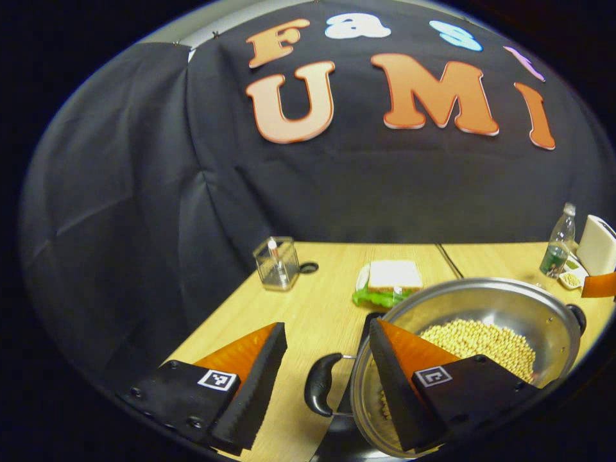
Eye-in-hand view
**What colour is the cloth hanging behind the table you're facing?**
The cloth is black.

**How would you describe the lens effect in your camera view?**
Wide fisheye distortion with dark corners

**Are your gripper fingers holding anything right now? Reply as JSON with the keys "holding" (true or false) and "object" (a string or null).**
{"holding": false, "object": null}

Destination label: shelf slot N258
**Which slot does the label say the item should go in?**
Slot N258

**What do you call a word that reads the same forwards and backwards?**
A palindrome

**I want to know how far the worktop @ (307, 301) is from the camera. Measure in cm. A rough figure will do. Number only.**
42

